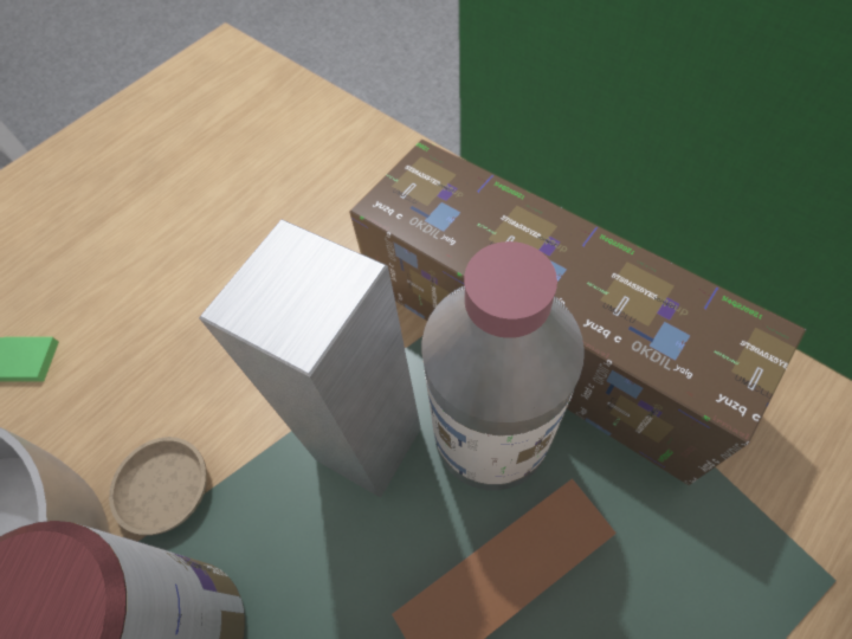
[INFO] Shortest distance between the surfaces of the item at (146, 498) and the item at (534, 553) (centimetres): 11.8
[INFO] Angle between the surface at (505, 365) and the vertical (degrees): 31
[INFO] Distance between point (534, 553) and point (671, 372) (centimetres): 10.7
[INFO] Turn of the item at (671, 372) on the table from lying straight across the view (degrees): 37
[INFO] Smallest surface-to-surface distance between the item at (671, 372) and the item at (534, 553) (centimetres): 3.8
